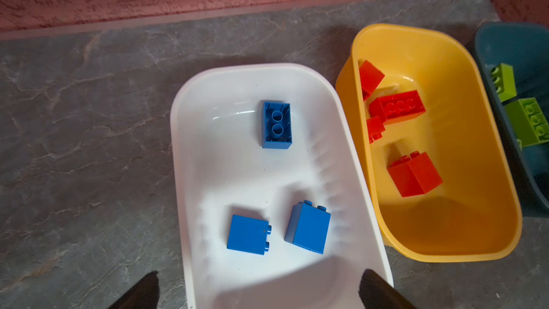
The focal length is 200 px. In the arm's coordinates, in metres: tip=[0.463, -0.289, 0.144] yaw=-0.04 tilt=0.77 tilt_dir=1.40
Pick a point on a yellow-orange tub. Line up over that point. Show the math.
Yellow-orange tub: pixel (443, 256)
Where the gripper would land: (242, 255)
Gap right in the picture ≈ 0.175 m
Gap up in the picture ≈ 0.002 m
Picture right, in the arm's axes = (cos(yaw), sin(yaw)) = (cos(-0.04), sin(-0.04)) = (0.999, -0.040)
Picture up, in the arm's axes = (-sin(yaw), cos(yaw)) = (0.040, 0.999)
Move = gap right × picture right + gap up × picture up = 0.175 × (0.999, -0.040) + 0.002 × (0.040, 0.999) = (0.175, -0.005) m
Target = tip + move = (0.463, -0.289) + (0.175, -0.005) = (0.638, -0.294) m
Length of the move = √(0.175² + (-0.005)²) = 0.175 m
Lined up before moving (within 0.02 m)? 0.175 ≥ 0.02, so no
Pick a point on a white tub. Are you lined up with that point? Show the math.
White tub: pixel (179, 174)
Where the gripper would land: (242, 255)
Gap right in the picture ≈ -0.056 m
Gap up in the picture ≈ 0.064 m
Picture right, in the arm's axes = (cos(yaw), sin(yaw)) = (cos(-0.04), sin(-0.04)) = (0.999, -0.040)
Picture up, in the arm's axes = (-sin(yaw), cos(yaw)) = (0.040, 0.999)
Move = gap right × picture right + gap up × picture up = -0.056 × (0.999, -0.040) + 0.064 × (0.040, 0.999) = (-0.053, 0.066) m
Target = tip + move = (0.463, -0.289) + (-0.053, 0.066) = (0.410, -0.223) m
Length of the move = √((-0.053)² + 0.066²) = 0.085 m
Lined up (within 0.02 m)? 0.085 ≥ 0.02, so no
